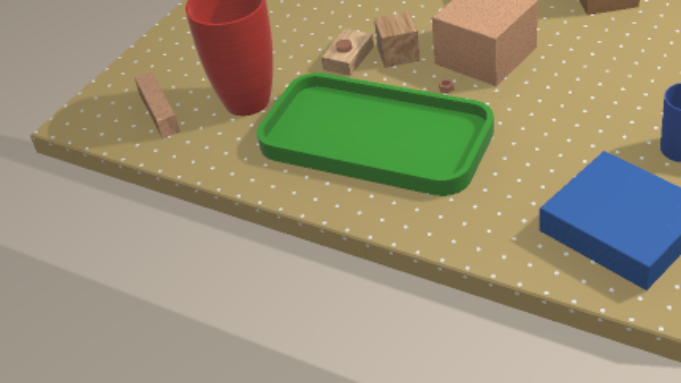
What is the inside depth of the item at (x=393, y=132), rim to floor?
~1.5 centimetres
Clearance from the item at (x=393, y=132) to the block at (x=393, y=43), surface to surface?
~5.5 centimetres
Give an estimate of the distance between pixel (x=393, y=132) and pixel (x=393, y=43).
~13.3 centimetres
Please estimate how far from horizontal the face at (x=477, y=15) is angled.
~0 degrees
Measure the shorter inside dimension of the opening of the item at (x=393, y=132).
~12.0 centimetres
